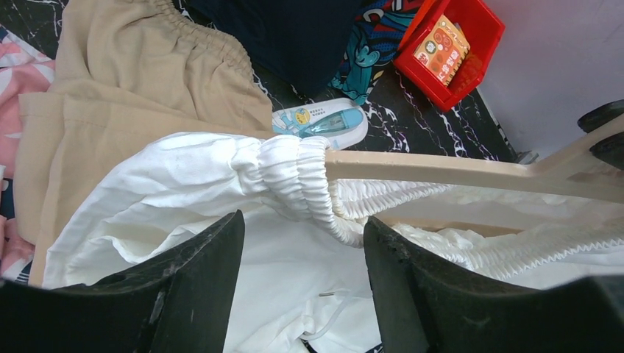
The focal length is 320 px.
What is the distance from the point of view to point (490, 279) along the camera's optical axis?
7.2 centimetres

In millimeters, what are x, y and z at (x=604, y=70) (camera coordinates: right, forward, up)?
(457, 482, 167)

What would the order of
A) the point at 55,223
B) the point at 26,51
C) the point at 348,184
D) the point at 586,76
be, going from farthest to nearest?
the point at 586,76 > the point at 26,51 > the point at 55,223 > the point at 348,184

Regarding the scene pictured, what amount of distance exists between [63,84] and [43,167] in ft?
0.26

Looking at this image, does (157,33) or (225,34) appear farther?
(225,34)

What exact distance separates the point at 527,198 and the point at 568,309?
6.65 inches

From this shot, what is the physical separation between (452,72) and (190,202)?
52.2 centimetres

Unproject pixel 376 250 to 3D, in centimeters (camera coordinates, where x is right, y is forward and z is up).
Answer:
(2.5, 11.5, -2.6)

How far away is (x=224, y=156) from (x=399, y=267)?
0.274 feet

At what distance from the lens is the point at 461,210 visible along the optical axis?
18.3 centimetres

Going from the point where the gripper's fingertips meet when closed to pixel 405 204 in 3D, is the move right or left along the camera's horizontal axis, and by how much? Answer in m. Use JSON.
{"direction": "right", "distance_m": 0.057}

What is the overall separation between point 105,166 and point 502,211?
0.32m

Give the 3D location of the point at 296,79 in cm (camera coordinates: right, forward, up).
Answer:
(-1.3, 42.8, 13.5)

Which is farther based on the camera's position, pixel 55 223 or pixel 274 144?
pixel 55 223

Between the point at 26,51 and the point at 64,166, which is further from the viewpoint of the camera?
the point at 26,51

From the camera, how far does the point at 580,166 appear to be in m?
0.14

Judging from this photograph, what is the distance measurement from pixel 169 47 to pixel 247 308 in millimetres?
291

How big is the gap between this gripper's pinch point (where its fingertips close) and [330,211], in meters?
0.02

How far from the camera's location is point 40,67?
30.9cm

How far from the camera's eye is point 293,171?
12.9cm

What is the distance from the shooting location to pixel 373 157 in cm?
13.9

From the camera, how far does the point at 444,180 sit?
144 mm

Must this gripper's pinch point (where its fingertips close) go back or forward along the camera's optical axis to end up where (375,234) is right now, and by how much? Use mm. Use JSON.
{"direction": "back", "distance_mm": 32}

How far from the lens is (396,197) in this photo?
16.4cm

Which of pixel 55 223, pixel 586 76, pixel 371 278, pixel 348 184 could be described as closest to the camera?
pixel 371 278

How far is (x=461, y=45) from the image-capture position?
1.755 ft

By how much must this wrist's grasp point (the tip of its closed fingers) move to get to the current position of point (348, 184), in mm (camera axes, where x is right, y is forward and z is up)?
(24, 13, 15)
